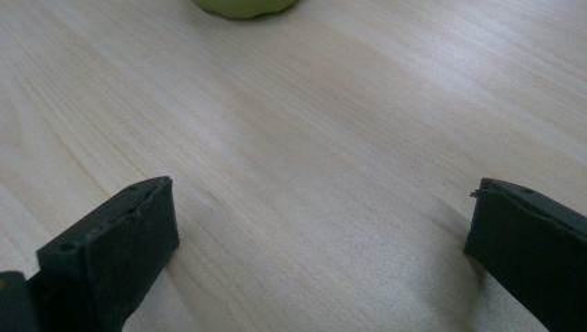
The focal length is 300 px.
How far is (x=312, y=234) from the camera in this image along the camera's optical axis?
0.099 m

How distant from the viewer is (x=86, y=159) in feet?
0.366

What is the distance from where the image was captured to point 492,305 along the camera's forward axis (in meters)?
0.090

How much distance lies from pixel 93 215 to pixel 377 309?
0.259 feet

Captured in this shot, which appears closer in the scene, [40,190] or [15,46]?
[40,190]

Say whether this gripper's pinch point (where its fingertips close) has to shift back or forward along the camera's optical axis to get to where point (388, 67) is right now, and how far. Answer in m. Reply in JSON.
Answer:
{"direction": "forward", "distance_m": 0.019}

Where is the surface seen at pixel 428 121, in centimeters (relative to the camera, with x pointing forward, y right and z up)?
(11.9, 5.4, 1.8)

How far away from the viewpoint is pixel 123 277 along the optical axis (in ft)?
0.204

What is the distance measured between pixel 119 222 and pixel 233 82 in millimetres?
83

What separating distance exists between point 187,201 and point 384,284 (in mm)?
70

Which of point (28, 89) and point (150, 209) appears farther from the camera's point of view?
point (28, 89)

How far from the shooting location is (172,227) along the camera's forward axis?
0.267 feet

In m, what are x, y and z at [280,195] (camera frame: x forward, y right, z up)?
(0.105, -0.004, -0.010)

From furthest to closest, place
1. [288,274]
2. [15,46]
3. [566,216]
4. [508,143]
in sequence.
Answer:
[15,46]
[508,143]
[288,274]
[566,216]

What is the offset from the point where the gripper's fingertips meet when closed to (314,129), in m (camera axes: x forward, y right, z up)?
(0.005, 0.000, 0.021)

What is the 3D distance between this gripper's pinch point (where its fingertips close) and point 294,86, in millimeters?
43

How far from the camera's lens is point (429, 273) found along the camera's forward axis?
94 millimetres

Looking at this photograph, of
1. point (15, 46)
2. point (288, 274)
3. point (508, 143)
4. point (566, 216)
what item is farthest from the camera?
point (15, 46)

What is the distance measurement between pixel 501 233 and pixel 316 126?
0.069 metres

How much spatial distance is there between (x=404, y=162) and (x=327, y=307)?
2.27 inches

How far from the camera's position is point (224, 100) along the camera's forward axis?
0.124 metres

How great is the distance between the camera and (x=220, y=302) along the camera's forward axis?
9.0 centimetres

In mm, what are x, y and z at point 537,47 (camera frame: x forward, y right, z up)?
(136, 112, 54)

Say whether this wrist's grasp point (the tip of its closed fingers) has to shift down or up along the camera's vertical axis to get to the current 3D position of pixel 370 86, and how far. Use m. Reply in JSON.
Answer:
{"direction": "up", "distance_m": 0.040}

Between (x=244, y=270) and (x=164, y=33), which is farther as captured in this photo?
(x=164, y=33)

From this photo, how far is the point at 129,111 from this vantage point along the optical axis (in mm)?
121

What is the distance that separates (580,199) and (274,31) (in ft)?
0.451
